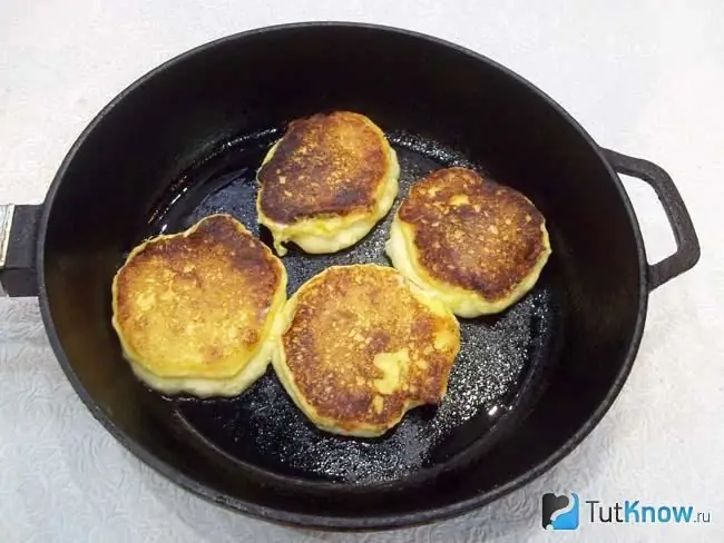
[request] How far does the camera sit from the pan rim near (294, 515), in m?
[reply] 0.46 metres.
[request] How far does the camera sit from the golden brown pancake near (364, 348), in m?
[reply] 0.53 metres.
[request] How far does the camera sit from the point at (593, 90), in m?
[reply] 0.66 metres.
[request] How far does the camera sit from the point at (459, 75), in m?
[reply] 0.58 metres.
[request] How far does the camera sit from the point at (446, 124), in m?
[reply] 0.61 metres.
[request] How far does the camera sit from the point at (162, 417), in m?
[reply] 0.53 metres.
